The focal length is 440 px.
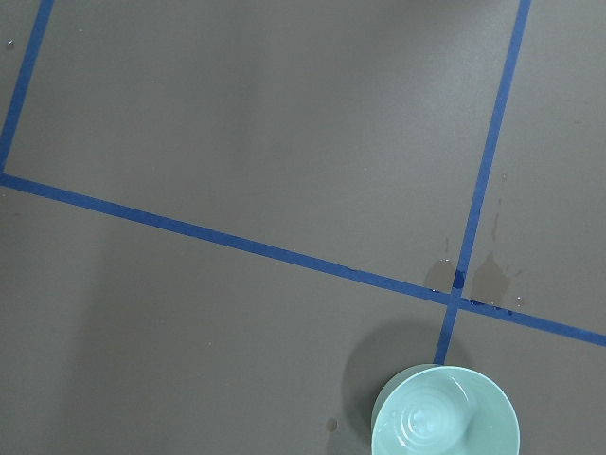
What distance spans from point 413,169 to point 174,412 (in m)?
0.29

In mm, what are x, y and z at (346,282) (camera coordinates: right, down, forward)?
(37, 46, 381)

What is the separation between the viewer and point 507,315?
0.39 meters

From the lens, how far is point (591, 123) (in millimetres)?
399

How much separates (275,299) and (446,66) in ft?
0.83

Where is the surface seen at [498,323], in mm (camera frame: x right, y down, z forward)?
(174, 84, 391)

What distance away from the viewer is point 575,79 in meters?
0.40

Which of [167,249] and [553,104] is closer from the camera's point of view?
[167,249]

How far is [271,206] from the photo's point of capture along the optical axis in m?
0.38

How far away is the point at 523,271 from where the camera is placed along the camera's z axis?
39.3 cm

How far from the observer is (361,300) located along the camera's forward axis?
0.38 metres

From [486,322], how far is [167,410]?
11.25 inches

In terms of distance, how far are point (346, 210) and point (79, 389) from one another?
268 mm

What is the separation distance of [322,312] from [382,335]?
56 mm

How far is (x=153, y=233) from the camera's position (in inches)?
14.52

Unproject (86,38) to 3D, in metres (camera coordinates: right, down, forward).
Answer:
(-0.180, -0.159, 0.365)

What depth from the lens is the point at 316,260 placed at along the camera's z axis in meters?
0.38

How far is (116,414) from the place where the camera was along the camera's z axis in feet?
1.20

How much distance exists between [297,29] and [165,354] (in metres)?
0.30

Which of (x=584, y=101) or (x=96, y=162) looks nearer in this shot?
(x=96, y=162)

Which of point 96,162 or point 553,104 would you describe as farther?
point 553,104
